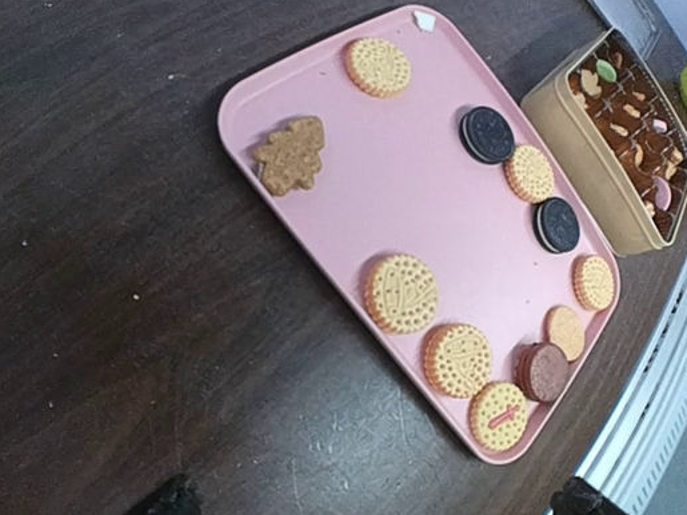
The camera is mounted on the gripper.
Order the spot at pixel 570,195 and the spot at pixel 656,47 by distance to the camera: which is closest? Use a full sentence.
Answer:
Out of the spot at pixel 570,195 and the spot at pixel 656,47, closest to the camera is the spot at pixel 570,195.
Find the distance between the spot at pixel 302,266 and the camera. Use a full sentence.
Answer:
The range from the camera to the spot at pixel 302,266 is 25.9 cm.
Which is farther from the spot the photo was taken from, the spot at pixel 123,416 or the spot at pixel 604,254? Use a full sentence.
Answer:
Of the two, the spot at pixel 123,416 and the spot at pixel 604,254, the farther is the spot at pixel 604,254.
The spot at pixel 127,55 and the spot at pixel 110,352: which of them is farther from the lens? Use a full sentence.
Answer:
As for the spot at pixel 127,55 and the spot at pixel 110,352, the farther away is the spot at pixel 127,55.
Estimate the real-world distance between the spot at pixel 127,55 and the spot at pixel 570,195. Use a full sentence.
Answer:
The distance separating the spot at pixel 127,55 and the spot at pixel 570,195 is roughly 35.0 cm.
